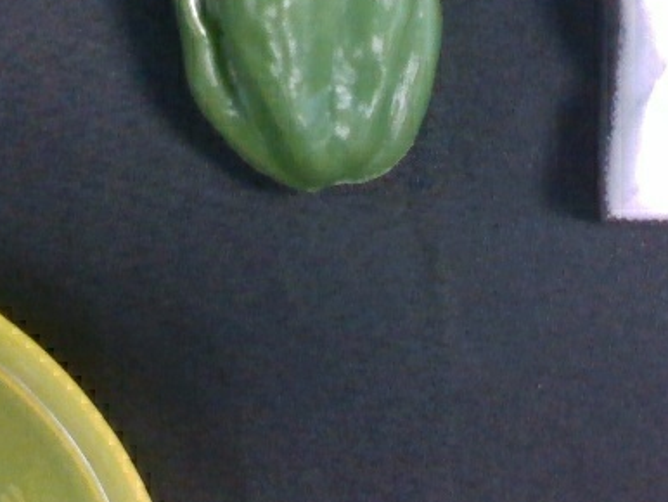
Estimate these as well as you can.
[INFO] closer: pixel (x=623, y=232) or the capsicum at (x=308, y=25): The capsicum at (x=308, y=25)
